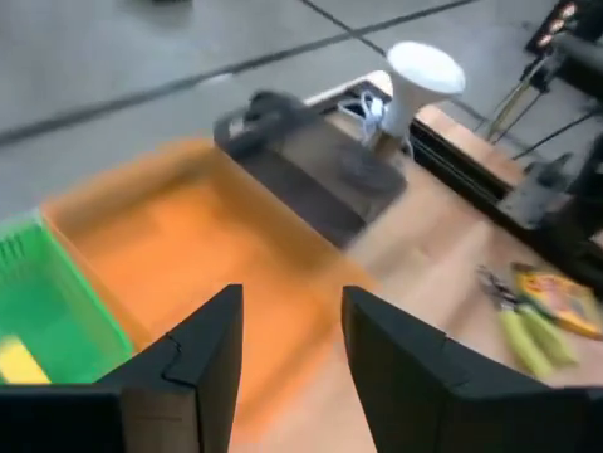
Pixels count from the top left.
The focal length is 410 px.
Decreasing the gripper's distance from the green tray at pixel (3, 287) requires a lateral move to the left.
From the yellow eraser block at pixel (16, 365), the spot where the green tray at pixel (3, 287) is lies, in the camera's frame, 3.7 centimeters to the left, 5.5 centimeters up and 4.2 centimeters forward.
